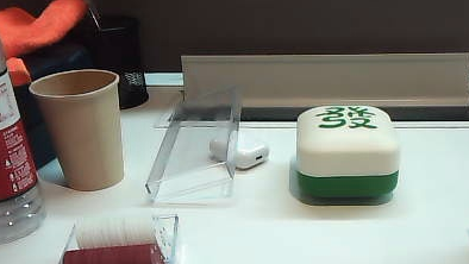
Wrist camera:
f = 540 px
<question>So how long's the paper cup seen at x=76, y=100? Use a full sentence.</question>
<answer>Based on the photo, the length of the paper cup seen at x=76, y=100 is estimated at 4.3 in.</answer>
